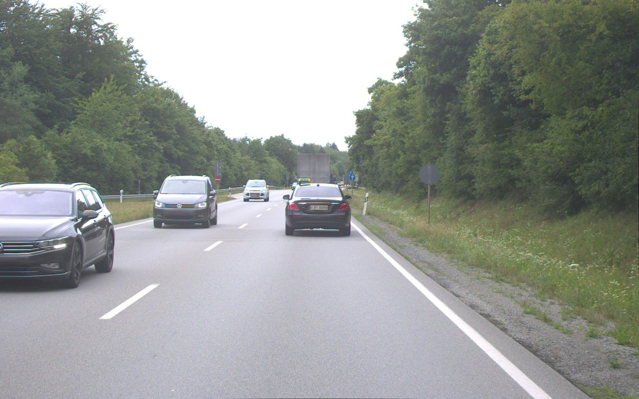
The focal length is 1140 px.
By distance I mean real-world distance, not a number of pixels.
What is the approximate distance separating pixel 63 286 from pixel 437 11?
32764mm

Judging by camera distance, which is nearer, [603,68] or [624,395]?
[624,395]

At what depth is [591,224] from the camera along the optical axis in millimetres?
27037

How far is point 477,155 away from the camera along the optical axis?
4889 cm

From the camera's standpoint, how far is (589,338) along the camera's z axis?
1157cm

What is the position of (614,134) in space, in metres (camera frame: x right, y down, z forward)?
(6.30, -1.29, 24.15)

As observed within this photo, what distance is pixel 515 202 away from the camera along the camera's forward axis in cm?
3710

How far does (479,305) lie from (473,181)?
3414 centimetres

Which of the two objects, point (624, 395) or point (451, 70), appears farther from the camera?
point (451, 70)

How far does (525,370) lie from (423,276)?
8798 millimetres

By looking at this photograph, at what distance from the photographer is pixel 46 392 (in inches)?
322

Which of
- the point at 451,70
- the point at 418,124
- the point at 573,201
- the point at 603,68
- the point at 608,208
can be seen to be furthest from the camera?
the point at 418,124

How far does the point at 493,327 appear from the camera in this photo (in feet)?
38.5

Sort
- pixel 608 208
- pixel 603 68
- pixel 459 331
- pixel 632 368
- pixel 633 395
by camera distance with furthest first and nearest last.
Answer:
1. pixel 608 208
2. pixel 603 68
3. pixel 459 331
4. pixel 632 368
5. pixel 633 395

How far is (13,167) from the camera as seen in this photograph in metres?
67.6

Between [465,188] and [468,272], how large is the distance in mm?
31297

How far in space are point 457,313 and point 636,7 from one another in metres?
9.25

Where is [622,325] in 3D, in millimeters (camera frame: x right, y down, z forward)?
(3161, 1340, 11809)

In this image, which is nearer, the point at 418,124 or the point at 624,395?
the point at 624,395

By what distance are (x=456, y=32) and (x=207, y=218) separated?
1393cm

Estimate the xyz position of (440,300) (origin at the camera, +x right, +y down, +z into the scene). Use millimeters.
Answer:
(1572, 1332, 14516)

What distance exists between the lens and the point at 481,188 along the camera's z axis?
48160 millimetres

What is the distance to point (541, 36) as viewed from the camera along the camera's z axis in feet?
65.0
